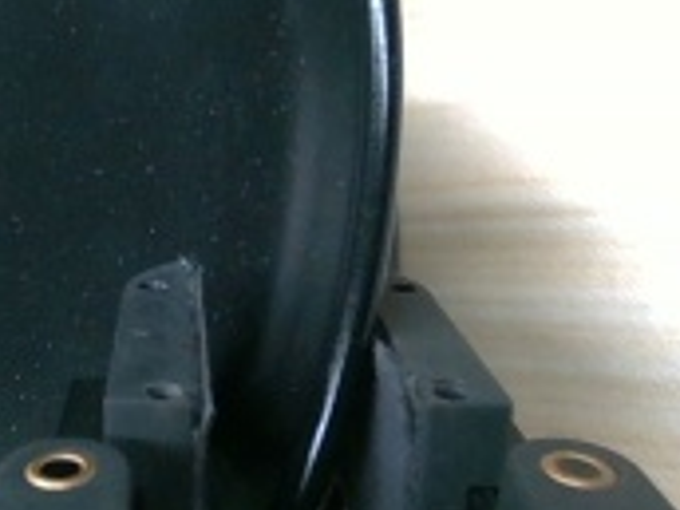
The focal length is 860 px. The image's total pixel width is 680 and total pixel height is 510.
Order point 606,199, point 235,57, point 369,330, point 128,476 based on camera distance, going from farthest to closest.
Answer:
1. point 606,199
2. point 235,57
3. point 369,330
4. point 128,476

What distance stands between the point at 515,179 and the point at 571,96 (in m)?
0.02

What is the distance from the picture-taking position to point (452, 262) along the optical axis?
0.16 metres

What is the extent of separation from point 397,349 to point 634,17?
0.11 metres

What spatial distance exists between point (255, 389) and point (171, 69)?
0.07 metres

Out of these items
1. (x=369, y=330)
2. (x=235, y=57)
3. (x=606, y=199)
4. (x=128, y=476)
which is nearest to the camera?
(x=128, y=476)

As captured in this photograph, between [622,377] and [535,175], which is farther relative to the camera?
[535,175]

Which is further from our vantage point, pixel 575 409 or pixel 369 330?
pixel 575 409

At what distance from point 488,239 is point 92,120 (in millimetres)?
78

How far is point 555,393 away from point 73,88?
107 mm

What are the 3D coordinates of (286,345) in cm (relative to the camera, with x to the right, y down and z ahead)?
(-0.6, 1.0, 9.5)

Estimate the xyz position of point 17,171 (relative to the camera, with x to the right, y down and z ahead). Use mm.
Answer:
(-68, -18, 174)

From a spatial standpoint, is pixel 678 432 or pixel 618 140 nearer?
pixel 678 432

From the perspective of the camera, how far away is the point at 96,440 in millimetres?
78

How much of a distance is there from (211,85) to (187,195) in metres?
0.02

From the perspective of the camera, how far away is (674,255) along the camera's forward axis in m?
0.14

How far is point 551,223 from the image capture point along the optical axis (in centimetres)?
15.7

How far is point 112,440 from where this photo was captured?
0.239 ft

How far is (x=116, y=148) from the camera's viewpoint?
0.16 m

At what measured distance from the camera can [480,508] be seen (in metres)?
0.07

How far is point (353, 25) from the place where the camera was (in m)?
0.10

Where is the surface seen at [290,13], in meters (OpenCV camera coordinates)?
(-0.007, -0.031, 0.112)

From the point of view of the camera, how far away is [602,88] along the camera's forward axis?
16.3 cm
